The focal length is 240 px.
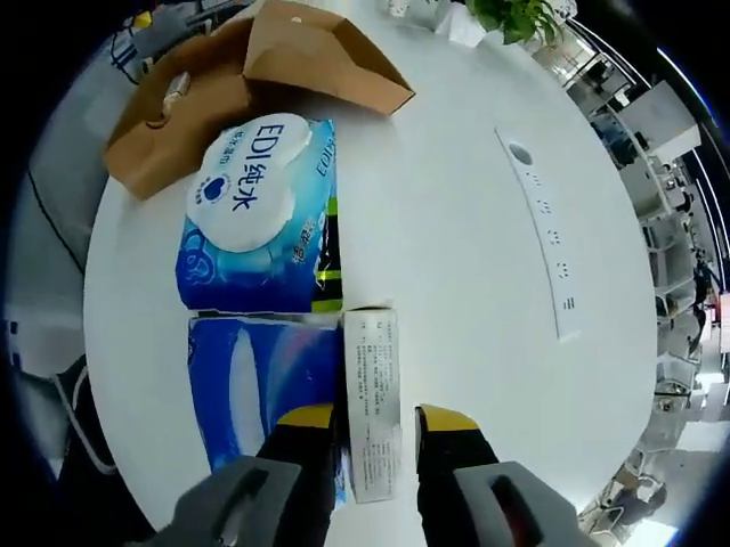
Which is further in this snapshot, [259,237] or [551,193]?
[551,193]

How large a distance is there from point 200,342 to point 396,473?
0.438 feet

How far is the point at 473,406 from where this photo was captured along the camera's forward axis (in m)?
0.18

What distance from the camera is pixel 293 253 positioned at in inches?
5.05

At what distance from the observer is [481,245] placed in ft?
0.69

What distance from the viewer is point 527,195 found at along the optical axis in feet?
0.78

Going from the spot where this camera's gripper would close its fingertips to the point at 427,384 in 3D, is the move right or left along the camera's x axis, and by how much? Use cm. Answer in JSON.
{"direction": "right", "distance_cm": 2.9}

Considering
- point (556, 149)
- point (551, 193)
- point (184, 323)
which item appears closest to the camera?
point (184, 323)

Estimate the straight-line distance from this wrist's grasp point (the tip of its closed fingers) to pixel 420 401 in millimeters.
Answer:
63

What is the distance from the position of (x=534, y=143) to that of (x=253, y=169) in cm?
39.8

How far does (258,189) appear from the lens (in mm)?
112

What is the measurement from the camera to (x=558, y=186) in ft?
0.86

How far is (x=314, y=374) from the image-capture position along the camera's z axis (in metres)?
0.12

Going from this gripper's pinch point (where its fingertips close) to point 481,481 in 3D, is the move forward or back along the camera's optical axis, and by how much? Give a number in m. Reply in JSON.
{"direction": "back", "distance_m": 0.079}

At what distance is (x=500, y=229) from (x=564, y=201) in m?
0.17

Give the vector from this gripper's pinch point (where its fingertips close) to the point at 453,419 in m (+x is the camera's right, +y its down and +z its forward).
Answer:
(0.021, -0.001, -0.038)

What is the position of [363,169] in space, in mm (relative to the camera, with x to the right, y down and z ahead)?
(-12, -114, 199)

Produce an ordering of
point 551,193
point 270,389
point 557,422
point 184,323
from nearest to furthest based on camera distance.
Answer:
point 270,389, point 184,323, point 557,422, point 551,193

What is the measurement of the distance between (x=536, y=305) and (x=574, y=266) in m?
0.11

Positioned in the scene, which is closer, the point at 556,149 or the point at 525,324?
the point at 525,324

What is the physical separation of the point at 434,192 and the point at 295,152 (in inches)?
5.28

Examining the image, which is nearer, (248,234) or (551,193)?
(248,234)

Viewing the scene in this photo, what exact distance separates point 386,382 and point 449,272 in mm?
118

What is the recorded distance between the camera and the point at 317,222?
5.96 inches

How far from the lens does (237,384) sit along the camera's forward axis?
10.5 cm

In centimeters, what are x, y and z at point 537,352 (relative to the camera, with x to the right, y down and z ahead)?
(16.8, 6.2, 20.7)

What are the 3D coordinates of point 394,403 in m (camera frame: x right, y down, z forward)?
(0.009, 0.057, 0.116)
